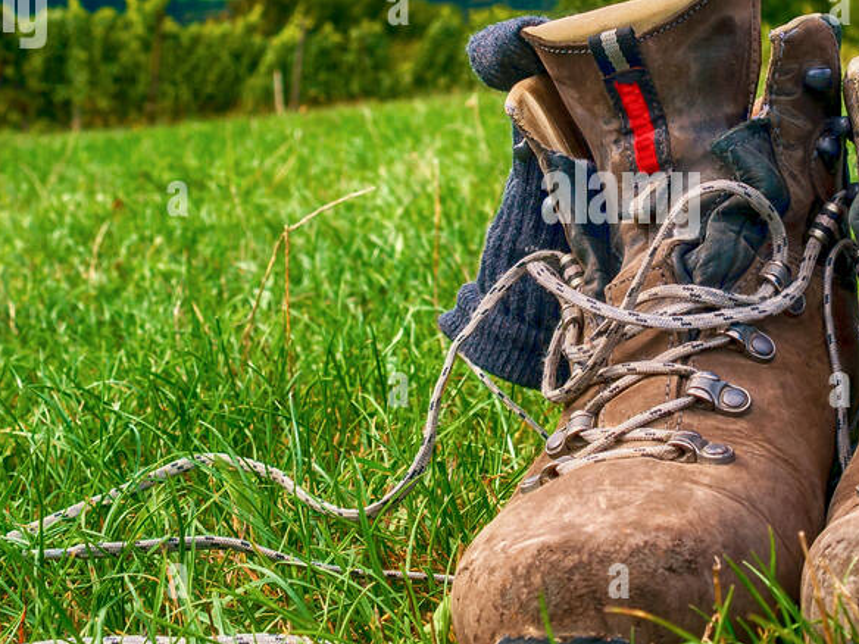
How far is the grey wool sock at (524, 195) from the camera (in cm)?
58.9
